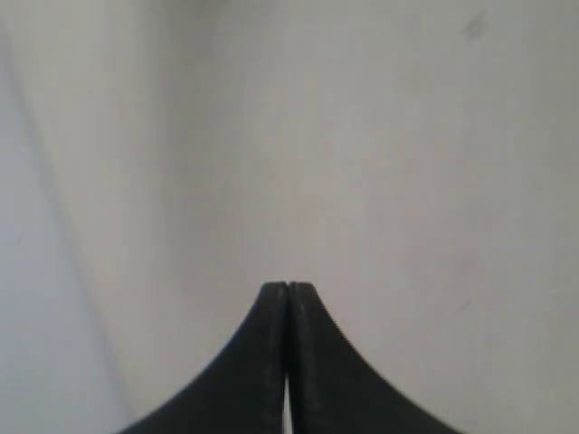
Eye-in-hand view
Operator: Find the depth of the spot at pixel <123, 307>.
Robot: Approx. 0.417 meters
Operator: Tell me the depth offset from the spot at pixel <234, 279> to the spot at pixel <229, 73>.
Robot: Approx. -0.058 meters
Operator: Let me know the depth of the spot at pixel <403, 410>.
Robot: Approx. 0.064 meters
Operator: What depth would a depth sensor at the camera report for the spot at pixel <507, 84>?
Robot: Approx. 0.198 meters
